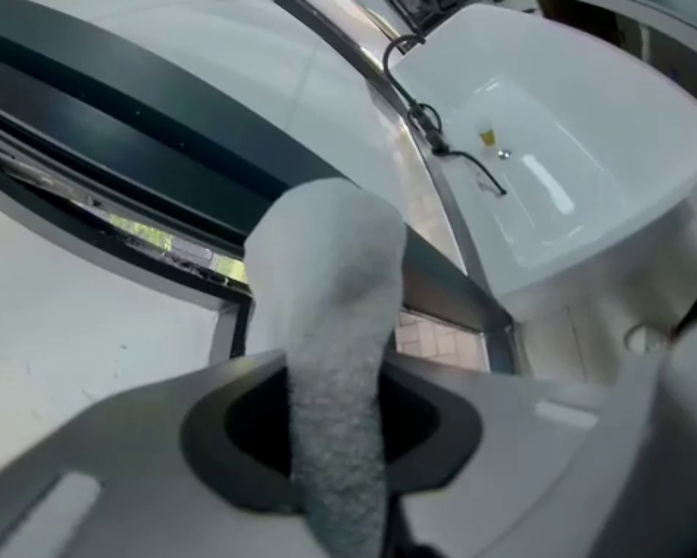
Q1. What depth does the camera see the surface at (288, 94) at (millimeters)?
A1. 360 mm

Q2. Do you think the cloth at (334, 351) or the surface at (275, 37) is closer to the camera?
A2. the cloth at (334, 351)

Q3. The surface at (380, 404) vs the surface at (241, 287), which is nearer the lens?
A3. the surface at (380, 404)

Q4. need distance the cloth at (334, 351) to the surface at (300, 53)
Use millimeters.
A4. 896 mm

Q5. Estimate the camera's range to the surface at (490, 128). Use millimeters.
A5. 819 mm

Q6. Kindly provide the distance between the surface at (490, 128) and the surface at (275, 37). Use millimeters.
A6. 978 mm

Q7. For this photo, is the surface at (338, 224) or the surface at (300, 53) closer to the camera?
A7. the surface at (338, 224)

